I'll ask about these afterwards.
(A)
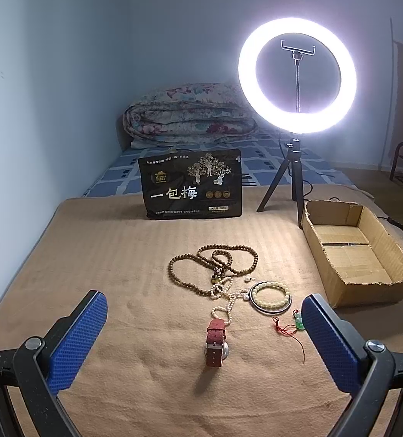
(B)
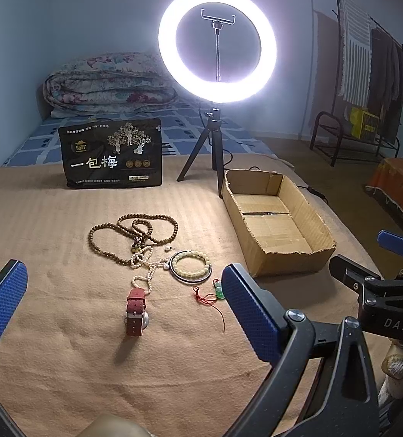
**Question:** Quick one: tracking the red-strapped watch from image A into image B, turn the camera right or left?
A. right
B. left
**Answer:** B

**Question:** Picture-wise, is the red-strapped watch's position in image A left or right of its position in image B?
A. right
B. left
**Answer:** A

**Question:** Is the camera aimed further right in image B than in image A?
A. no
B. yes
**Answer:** B

